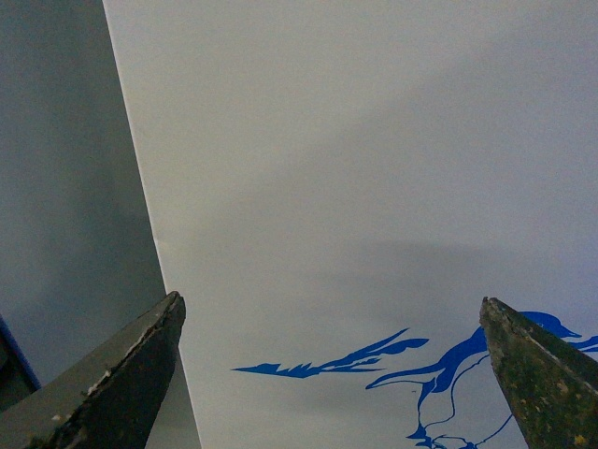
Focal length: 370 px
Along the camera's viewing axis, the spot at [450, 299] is 7.2 in out.
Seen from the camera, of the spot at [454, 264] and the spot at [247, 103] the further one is the spot at [454, 264].
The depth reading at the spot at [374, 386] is 8.5 in.
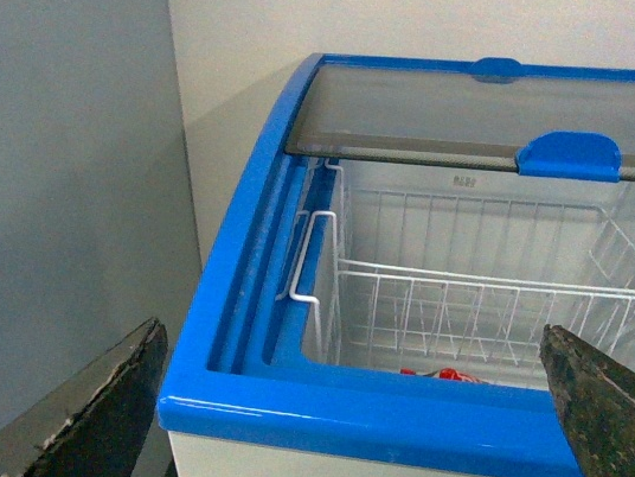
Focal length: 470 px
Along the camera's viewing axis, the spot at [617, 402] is 3.1 in out.
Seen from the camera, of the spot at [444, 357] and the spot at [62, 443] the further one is the spot at [444, 357].
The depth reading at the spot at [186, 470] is 10.1 in.
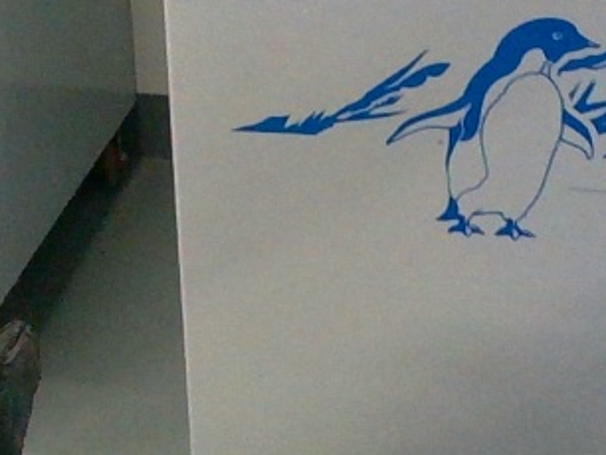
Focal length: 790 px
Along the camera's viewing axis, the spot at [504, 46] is 14.4 in out.
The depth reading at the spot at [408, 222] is 16.7 in.
